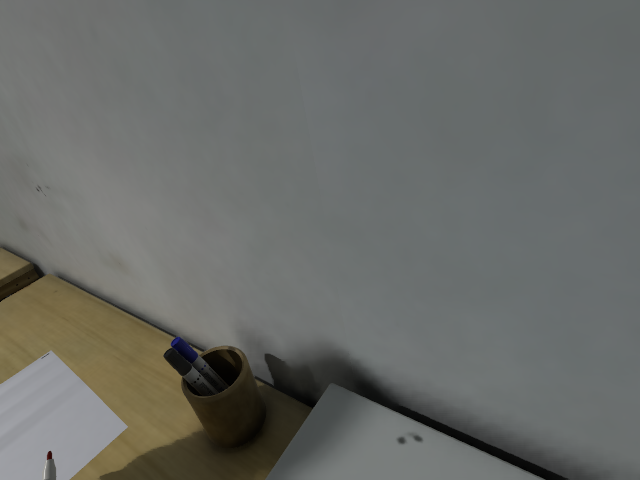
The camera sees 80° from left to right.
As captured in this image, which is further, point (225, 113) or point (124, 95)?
point (124, 95)

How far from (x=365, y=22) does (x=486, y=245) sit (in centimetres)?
16.4

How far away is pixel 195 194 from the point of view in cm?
42.7

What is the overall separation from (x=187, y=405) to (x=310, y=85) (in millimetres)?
511

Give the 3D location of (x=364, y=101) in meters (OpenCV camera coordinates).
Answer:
(0.030, -0.093, 0.254)

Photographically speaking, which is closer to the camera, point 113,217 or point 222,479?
point 222,479

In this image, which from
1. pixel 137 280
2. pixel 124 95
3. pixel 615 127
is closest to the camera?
pixel 615 127

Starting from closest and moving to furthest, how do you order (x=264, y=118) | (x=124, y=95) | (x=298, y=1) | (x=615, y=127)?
(x=615, y=127) < (x=298, y=1) < (x=264, y=118) < (x=124, y=95)

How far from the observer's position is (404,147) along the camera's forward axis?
0.839 ft

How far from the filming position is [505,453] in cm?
37.0

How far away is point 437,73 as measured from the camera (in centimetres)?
22.0

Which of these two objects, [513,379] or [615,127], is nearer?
[615,127]

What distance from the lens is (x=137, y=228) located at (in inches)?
22.14

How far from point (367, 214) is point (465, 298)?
101mm

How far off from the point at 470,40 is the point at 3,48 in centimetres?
59.0

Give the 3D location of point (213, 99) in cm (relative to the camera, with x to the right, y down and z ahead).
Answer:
(-9.3, -12.3, 33.1)

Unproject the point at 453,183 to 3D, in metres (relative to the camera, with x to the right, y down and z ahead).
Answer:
(0.088, -0.037, 0.250)

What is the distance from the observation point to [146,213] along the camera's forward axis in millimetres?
520

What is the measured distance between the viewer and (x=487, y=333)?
302 mm

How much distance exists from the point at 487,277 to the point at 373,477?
211 millimetres

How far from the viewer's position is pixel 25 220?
881 mm

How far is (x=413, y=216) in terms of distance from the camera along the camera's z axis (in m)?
0.28

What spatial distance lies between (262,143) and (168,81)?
11.3cm
